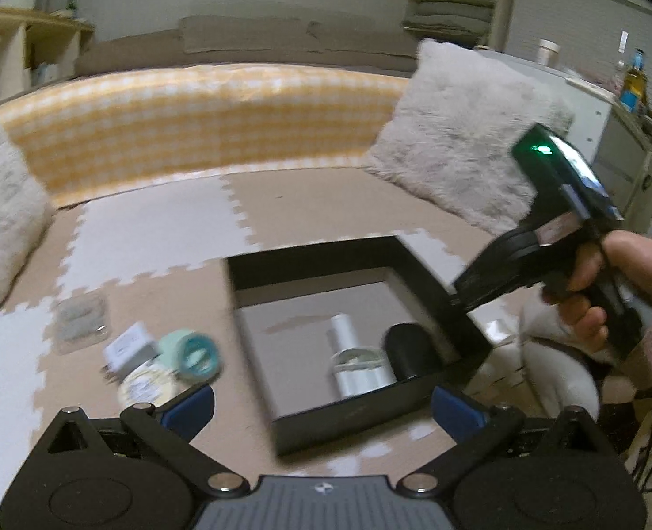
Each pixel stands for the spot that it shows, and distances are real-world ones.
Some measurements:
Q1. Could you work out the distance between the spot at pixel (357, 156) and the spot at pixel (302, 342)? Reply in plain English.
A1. Straight-line distance, the spot at pixel (357, 156) to the spot at pixel (302, 342): 21.7 in.

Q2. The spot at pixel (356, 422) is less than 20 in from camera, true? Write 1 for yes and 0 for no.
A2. 1

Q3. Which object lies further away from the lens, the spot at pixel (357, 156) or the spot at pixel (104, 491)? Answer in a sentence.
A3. Comparing the spot at pixel (104, 491) and the spot at pixel (357, 156), the more distant object is the spot at pixel (357, 156).

